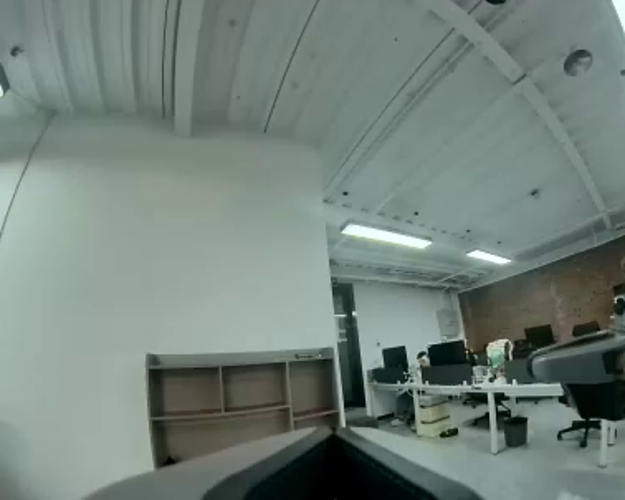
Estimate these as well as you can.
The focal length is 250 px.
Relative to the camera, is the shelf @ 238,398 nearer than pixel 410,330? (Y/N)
Y.
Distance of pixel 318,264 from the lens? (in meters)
1.507
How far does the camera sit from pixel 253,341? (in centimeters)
116.8
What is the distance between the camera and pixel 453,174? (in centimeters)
230.8
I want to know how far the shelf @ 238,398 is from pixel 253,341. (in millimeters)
286
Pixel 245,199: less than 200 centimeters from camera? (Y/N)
Y.
